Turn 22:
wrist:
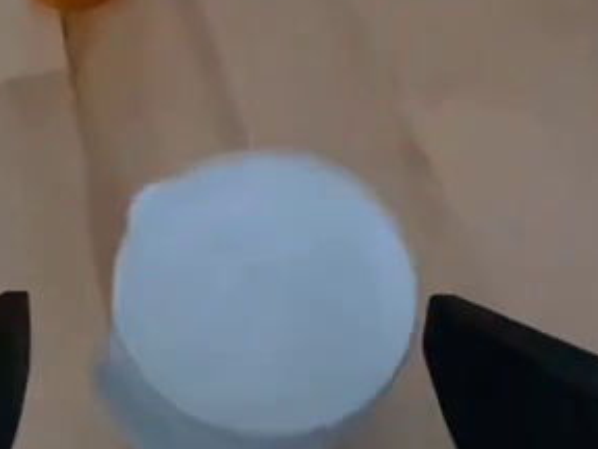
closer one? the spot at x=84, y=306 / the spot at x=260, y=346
the spot at x=260, y=346
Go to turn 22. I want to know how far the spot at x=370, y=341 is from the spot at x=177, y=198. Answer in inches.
1.2 in
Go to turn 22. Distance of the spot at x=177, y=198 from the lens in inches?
3.5 in
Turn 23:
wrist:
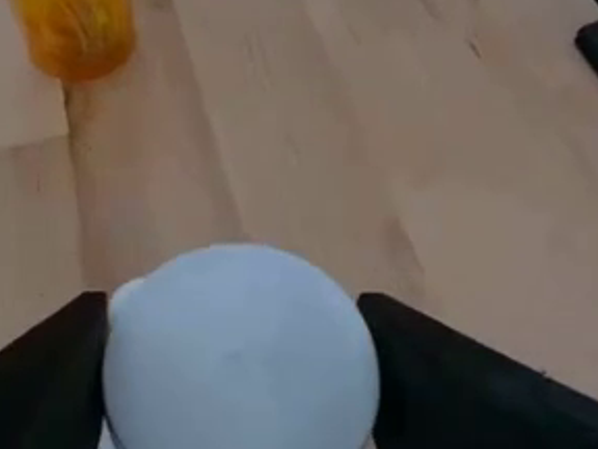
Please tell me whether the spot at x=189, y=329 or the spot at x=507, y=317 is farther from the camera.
the spot at x=507, y=317
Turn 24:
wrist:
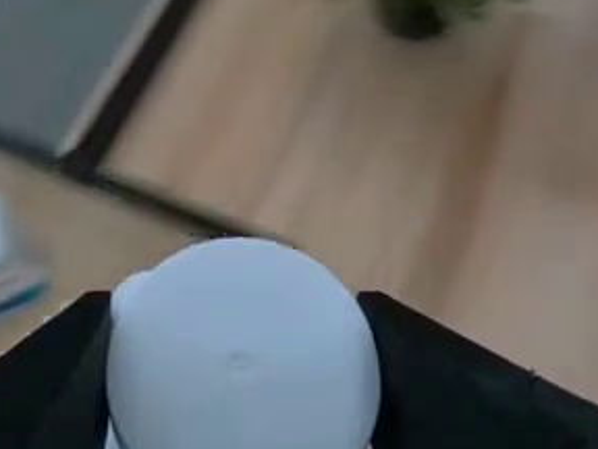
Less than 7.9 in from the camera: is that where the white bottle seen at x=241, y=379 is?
yes
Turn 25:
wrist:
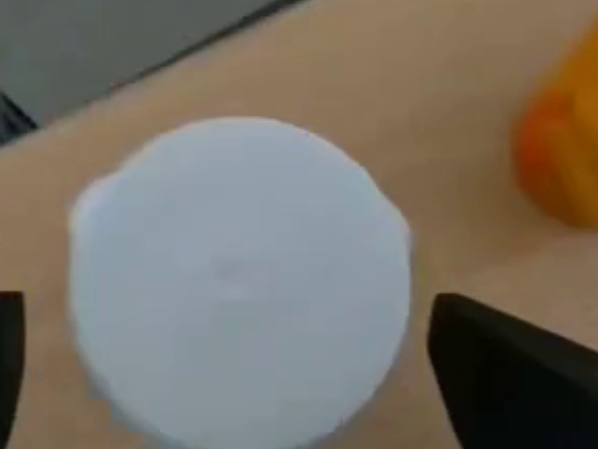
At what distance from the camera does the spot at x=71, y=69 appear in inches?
48.7 in
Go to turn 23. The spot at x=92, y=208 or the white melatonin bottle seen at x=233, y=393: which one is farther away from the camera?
the spot at x=92, y=208
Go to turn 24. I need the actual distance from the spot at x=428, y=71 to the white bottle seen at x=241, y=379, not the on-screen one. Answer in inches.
19.1 in
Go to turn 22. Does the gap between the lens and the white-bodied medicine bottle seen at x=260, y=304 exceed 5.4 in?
no
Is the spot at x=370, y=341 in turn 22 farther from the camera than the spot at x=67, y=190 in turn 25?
no
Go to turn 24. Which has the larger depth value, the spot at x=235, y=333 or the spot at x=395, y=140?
the spot at x=395, y=140
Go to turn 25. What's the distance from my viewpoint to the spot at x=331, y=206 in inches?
3.1 in
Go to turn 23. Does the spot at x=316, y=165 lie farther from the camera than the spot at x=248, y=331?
yes
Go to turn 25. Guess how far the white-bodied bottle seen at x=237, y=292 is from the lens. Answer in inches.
3.0 in
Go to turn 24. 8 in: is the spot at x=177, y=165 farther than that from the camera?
yes
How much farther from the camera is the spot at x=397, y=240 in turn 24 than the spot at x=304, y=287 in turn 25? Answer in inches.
16.1 in
